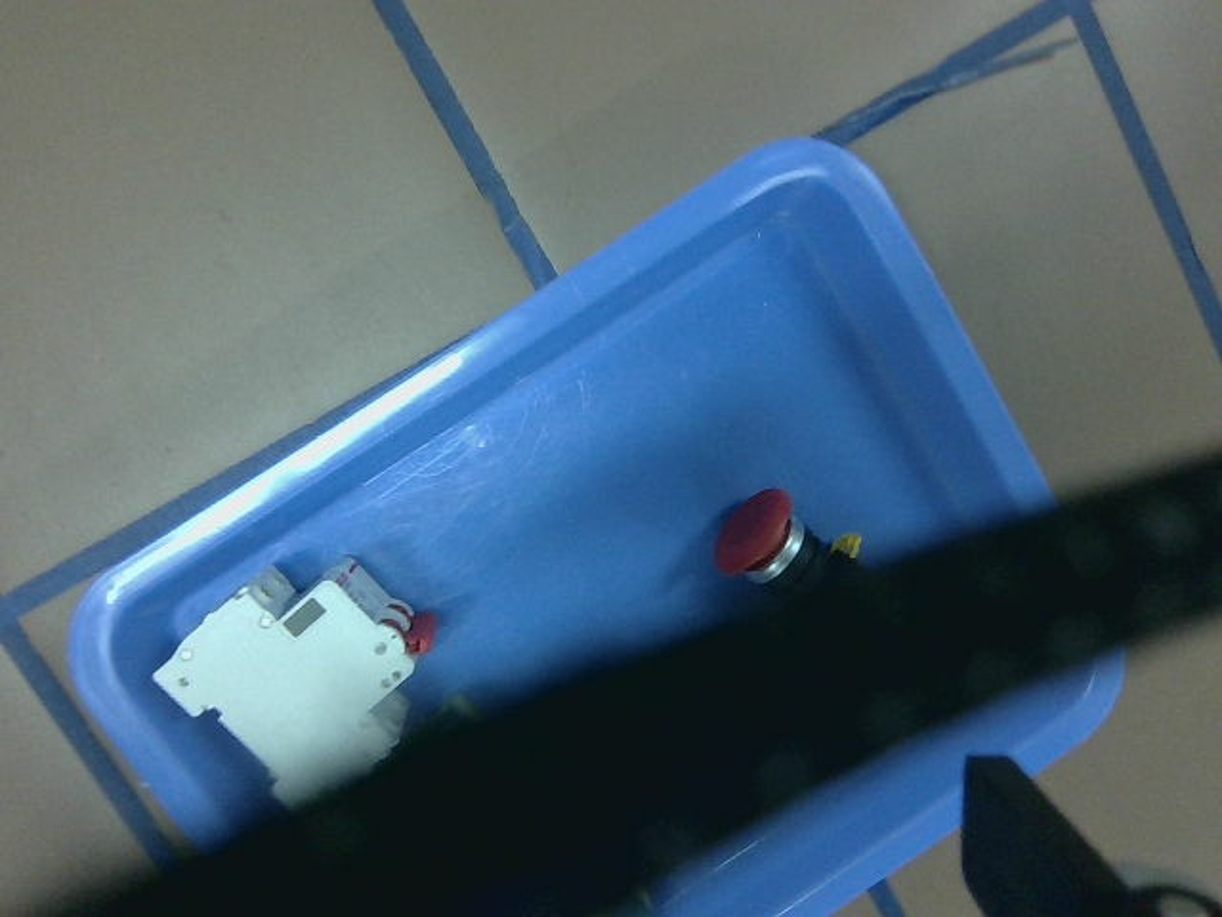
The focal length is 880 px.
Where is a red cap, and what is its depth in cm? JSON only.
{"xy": [753, 535], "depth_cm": 32.9}
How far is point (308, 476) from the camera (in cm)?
29.1
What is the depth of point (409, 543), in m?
0.33
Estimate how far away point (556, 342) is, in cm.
31.4
